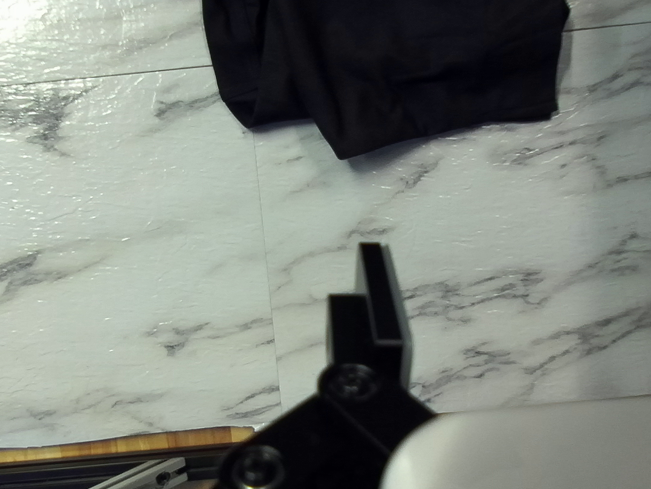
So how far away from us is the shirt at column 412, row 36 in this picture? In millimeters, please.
approx. 457 mm
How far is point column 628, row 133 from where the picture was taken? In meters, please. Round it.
approx. 0.48 m
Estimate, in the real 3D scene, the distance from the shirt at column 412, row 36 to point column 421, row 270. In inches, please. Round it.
approx. 7 in
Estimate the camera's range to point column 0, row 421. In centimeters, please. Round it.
approx. 48 cm
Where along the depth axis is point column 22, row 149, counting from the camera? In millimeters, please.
approx. 454 mm
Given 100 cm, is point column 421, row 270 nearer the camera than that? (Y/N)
Y
